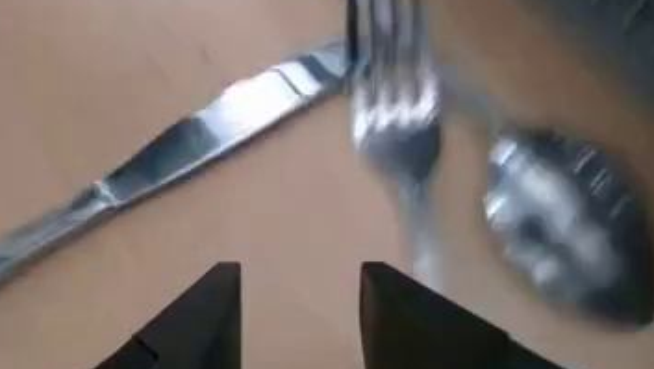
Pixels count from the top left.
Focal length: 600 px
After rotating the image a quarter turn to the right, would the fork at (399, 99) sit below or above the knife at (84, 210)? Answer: Below.
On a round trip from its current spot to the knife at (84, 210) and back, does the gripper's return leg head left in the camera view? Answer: No.
